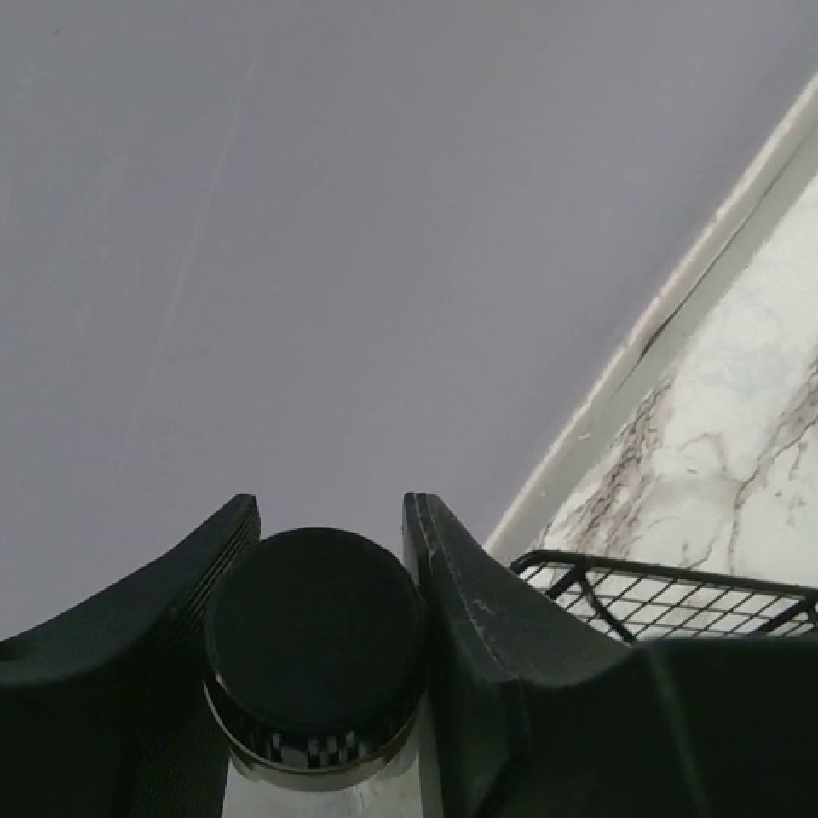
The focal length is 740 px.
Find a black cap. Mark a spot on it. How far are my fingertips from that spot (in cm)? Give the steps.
Where the fingertips would meet: pixel (330, 511), depth ≈ 14.9 cm
Black cap: pixel (316, 609), depth ≈ 9.9 cm
Ahead = object depth - fingertip depth = 9.9 - 14.9 = -5.0 cm
Right of the fingertips ≈ 0.1 cm
Down from the fingertips ≈ 0.7 cm
Total distance = √(ahead² + right² + down²) = √((-5.0)² + 0.1² + 0.7²) = 5.0 cm
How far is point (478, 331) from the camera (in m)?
0.395
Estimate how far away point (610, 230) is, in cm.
37.0
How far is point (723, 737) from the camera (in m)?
0.032
